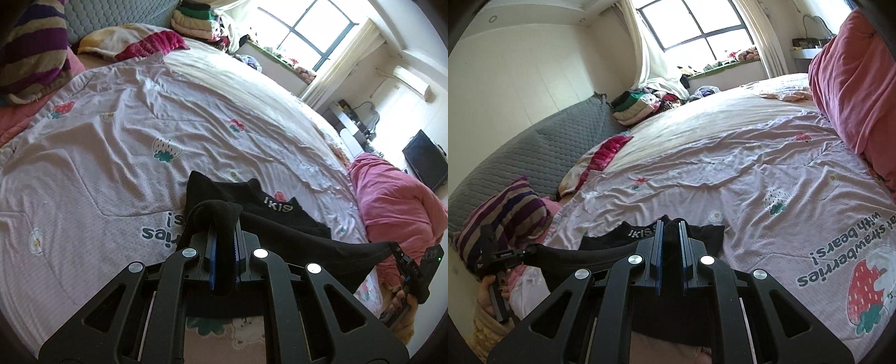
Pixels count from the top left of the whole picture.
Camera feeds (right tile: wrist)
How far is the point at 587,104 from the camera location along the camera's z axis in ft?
5.216

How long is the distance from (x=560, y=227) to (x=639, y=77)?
2168 mm

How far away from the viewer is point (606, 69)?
7.170 feet

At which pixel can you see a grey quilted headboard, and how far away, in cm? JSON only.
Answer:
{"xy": [531, 156], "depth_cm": 92.0}

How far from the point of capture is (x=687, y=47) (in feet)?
8.029

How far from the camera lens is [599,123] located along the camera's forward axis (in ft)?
5.253

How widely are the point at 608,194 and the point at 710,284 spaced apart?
0.672 metres

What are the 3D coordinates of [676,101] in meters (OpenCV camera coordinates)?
(0.073, -1.067, 2.064)

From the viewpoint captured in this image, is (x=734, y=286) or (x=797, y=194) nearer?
(x=734, y=286)

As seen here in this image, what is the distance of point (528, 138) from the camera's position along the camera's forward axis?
36.64 inches

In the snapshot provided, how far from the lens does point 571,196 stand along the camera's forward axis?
0.901m

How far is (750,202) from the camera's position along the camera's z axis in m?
0.325

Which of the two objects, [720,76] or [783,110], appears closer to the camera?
[783,110]

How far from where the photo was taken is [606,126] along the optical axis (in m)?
1.679

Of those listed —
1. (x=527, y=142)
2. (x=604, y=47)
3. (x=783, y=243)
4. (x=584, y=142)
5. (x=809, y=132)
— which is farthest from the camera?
(x=604, y=47)

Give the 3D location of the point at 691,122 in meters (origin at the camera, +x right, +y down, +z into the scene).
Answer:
(0.127, -0.371, 0.988)

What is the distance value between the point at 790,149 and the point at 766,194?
0.620 ft

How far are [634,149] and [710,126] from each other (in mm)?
500
